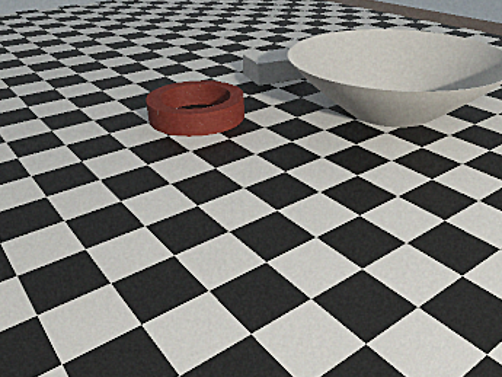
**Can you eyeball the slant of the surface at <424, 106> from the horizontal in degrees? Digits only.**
42

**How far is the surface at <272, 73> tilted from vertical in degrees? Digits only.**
0

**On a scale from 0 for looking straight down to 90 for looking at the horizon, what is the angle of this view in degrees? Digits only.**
60

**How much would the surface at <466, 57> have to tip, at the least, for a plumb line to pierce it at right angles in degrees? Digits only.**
44

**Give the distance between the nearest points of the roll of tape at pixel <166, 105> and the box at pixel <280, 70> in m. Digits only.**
0.068

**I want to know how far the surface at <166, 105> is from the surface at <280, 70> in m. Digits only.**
0.184

